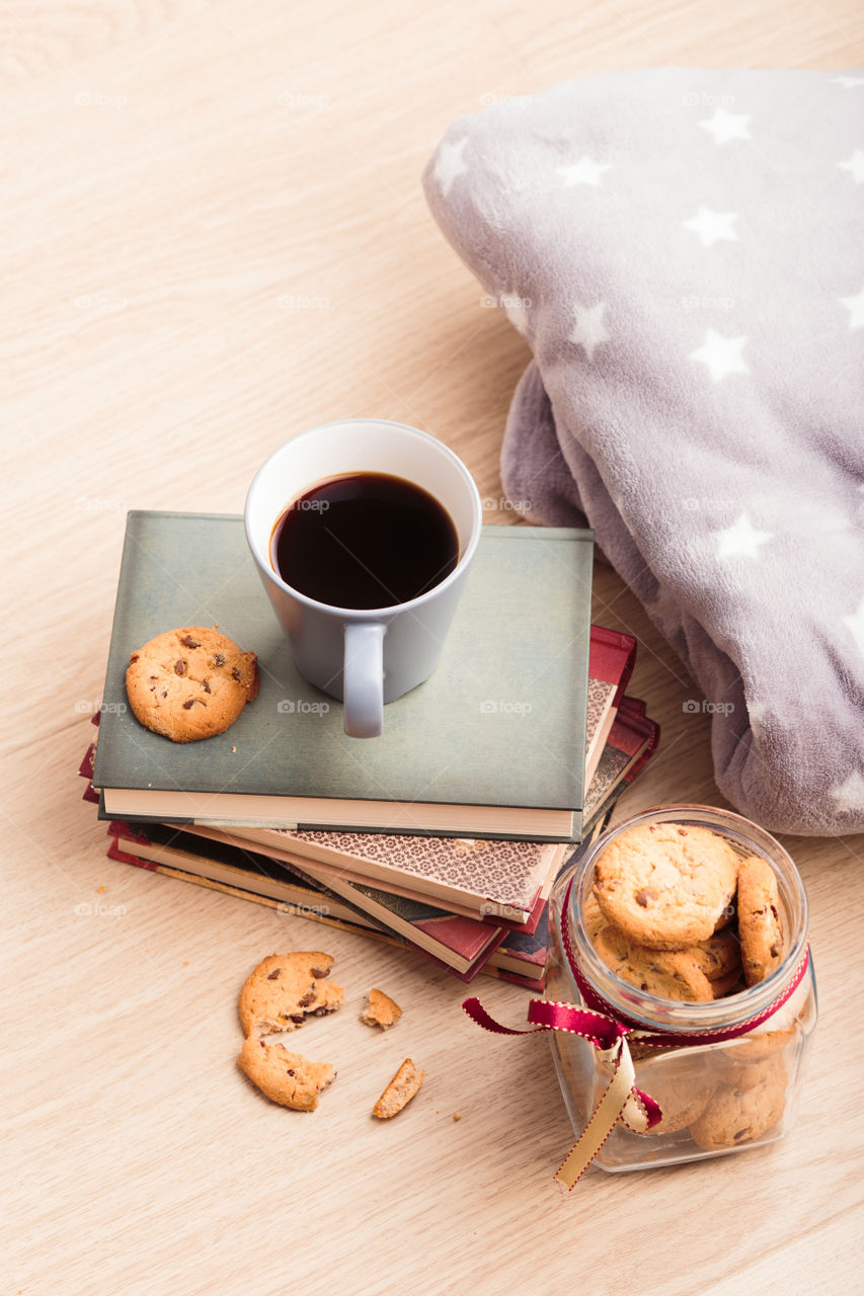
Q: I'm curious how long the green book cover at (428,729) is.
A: close to 19.7 centimetres
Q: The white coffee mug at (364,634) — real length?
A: Probably 12.4 centimetres.
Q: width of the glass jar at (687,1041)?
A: 10.4 centimetres wide.
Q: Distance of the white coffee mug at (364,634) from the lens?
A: Roughly 68.2 centimetres.
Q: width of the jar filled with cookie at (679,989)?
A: It measures about 10.3 centimetres.
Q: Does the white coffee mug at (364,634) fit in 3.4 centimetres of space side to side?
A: No.
